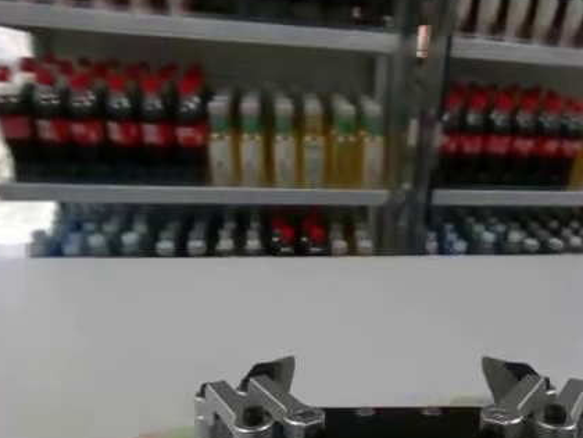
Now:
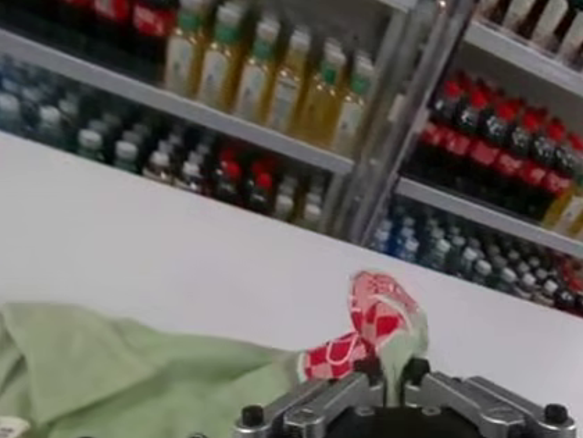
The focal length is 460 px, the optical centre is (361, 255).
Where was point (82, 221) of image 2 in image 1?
[239, 302]
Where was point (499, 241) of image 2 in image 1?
[536, 216]
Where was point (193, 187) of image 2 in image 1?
[260, 258]
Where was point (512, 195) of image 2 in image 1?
[534, 171]
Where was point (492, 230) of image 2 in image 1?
[526, 208]
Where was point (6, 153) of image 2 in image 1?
[162, 273]
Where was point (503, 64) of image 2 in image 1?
[485, 62]
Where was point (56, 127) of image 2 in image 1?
[136, 247]
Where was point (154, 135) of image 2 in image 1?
[213, 227]
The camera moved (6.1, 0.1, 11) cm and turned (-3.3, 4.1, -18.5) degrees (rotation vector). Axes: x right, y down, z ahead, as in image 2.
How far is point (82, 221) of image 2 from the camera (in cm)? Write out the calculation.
In image 1: (239, 302)
Lens distortion: small
With the camera's turn undone = (239, 302) rotated by (3.3, -4.1, 18.5) degrees = (199, 229)
Parallax in x = 199 − 82 = 117 px
Pixels from centre = 199 − 361 = -162 px
Depth = (focal length × move right − pixels from centre × move ahead) / parallax = (460 × 6.1 − (-162) × 11) / 117 = (2806 − (-1782)) / 117 = 4588 / 117 = 39.2 cm
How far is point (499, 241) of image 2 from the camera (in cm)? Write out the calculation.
In image 1: (536, 216)
Lens distortion: small
With the camera's turn undone = (536, 216) rotated by (3.3, -4.1, 18.5) degrees = (508, 242)
Parallax in x = 508 − 499 = 9 px, too small to triangulate
Estimated depth ≈ 141.6 cm
